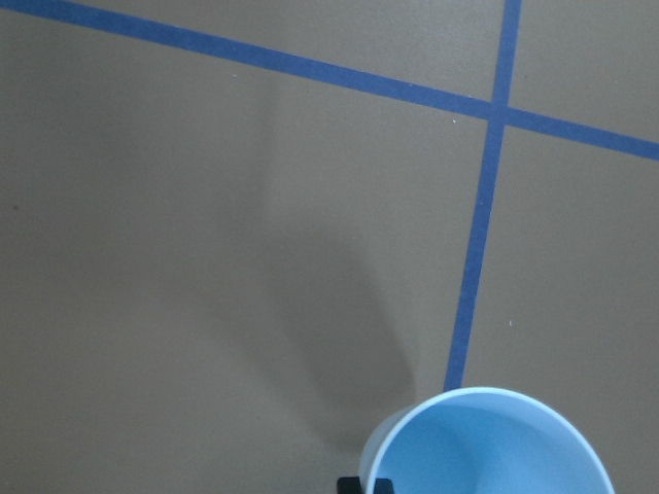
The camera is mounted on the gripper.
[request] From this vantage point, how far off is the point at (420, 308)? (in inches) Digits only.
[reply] 10.0
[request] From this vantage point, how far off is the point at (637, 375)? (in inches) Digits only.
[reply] 11.0
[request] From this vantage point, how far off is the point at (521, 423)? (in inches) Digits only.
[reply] 7.9
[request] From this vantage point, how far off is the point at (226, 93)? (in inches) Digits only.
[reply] 9.2
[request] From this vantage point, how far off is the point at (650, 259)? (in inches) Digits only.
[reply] 11.0
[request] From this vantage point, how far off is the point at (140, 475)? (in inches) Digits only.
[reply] 9.1
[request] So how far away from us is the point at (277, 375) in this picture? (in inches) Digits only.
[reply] 9.5
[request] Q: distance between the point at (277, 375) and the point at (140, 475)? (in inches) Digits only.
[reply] 3.2
